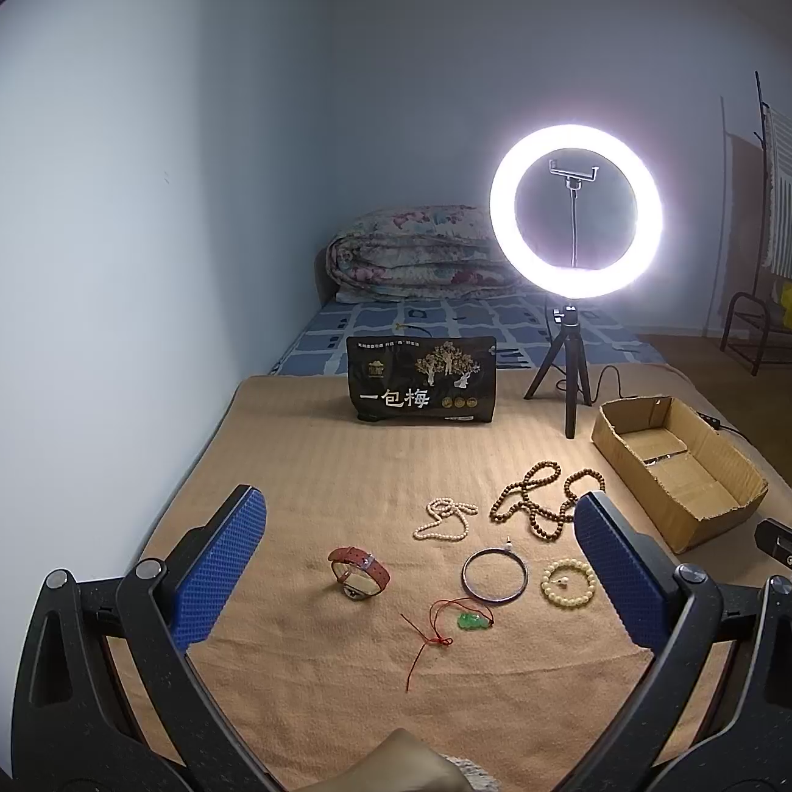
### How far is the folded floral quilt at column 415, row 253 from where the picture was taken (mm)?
around 1248 millimetres

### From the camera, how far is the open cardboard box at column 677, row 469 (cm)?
around 45.9 centimetres

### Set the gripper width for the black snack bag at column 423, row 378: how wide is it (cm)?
around 13.0 centimetres

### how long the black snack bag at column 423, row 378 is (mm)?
around 239 millimetres

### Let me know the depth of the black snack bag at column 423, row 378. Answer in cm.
around 59.7 centimetres

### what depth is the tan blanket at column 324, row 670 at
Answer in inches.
around 10.3 inches

